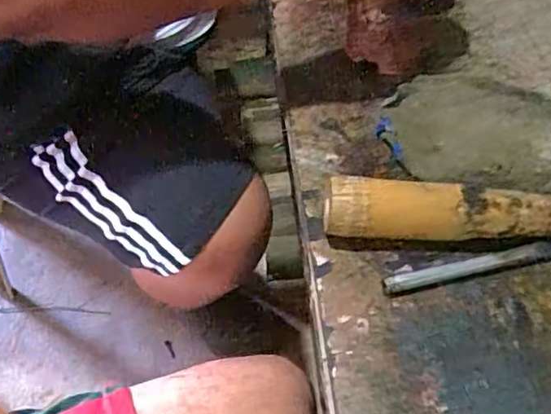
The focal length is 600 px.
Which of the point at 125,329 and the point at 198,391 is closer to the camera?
the point at 198,391

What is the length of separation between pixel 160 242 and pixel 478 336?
31.5 centimetres

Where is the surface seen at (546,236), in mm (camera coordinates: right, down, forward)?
(215, 23, 525)

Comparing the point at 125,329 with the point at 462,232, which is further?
the point at 125,329

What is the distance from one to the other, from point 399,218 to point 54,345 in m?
0.805

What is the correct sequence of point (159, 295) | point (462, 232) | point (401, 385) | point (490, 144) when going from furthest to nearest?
point (159, 295), point (490, 144), point (462, 232), point (401, 385)

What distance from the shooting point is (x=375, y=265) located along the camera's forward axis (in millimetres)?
517

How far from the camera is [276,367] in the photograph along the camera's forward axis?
496 millimetres

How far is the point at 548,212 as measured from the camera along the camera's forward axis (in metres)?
0.511

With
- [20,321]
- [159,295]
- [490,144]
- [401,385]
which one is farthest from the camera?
[20,321]

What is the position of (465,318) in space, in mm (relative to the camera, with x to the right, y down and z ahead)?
(142, 84, 492)

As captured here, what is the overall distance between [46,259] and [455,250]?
868 millimetres

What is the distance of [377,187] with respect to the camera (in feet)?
1.652

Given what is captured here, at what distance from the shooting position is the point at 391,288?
499 mm

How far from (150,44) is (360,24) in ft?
0.759

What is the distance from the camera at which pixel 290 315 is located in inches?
42.69

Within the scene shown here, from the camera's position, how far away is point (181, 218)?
81.7cm

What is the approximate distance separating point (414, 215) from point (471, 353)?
110 millimetres

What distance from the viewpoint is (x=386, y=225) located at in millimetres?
511

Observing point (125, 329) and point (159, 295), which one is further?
point (125, 329)

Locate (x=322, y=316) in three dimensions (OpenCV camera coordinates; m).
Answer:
(0.035, 0.086, 0.492)

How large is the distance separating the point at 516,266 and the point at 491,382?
10.2 centimetres

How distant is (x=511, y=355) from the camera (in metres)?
0.477
